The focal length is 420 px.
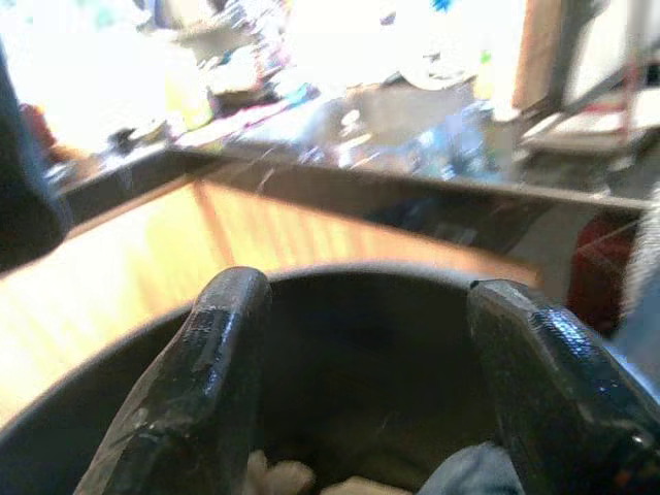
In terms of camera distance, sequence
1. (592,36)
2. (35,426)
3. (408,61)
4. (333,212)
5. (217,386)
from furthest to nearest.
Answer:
(408,61), (333,212), (592,36), (35,426), (217,386)

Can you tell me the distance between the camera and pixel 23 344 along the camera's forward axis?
44.48 inches

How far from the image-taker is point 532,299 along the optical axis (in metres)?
0.081

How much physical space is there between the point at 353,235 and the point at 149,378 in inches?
28.74

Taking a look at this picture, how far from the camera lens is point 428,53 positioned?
98.4 cm

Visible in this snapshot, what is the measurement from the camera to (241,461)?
0.236ft

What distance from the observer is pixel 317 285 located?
22.7 centimetres

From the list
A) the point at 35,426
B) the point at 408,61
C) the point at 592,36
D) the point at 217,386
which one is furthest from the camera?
the point at 408,61

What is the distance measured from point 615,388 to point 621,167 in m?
0.474

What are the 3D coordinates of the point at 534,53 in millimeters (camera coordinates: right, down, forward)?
(189, -183, 395)

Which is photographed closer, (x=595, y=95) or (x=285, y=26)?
(x=595, y=95)

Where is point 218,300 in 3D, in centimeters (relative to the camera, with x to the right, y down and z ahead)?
(-2.2, 1.0, 7.8)

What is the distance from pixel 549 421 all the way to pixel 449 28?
3.289 ft

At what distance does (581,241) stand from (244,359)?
463 mm

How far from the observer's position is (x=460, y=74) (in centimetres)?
94.9

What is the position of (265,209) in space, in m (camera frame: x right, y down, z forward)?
(-0.158, -0.083, 0.966)

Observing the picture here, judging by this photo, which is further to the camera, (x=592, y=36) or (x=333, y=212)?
(x=333, y=212)

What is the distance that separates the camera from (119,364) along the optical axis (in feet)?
0.740

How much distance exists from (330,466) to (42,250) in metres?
0.238

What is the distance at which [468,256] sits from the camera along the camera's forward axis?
0.577m

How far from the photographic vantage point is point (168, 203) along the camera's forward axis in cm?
122.7

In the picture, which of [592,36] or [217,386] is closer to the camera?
[217,386]

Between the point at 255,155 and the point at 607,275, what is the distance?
69.0 centimetres
